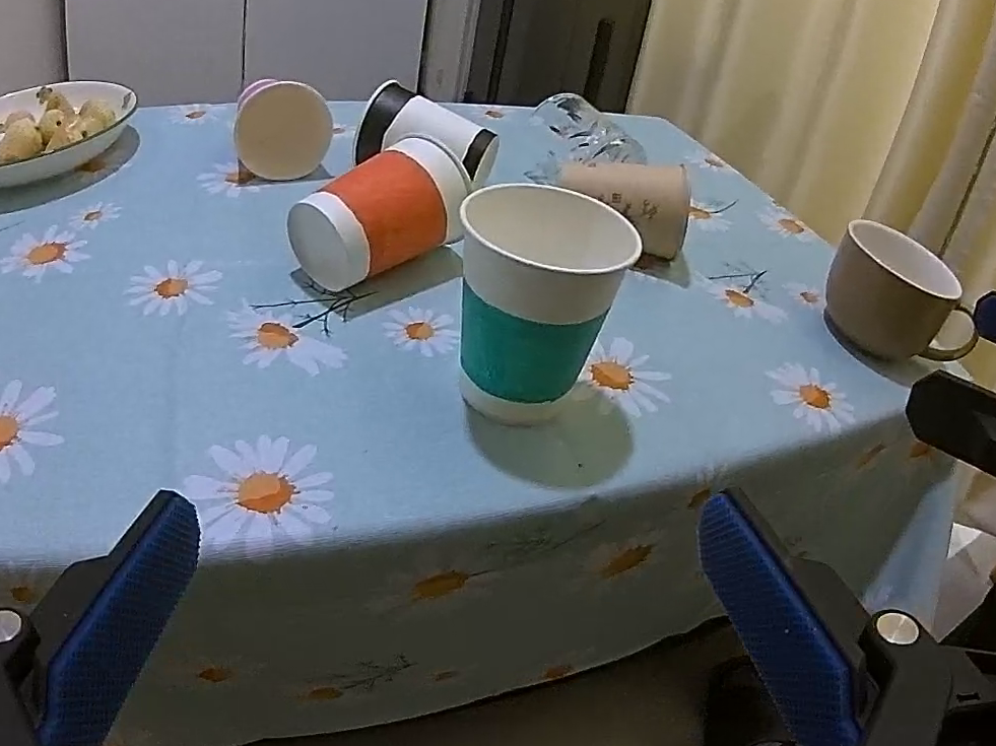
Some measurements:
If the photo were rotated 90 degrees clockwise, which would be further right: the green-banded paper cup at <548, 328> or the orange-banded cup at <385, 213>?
the orange-banded cup
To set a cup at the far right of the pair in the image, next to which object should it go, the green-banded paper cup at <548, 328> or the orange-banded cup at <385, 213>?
the green-banded paper cup
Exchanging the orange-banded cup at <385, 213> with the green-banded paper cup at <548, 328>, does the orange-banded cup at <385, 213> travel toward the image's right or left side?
right
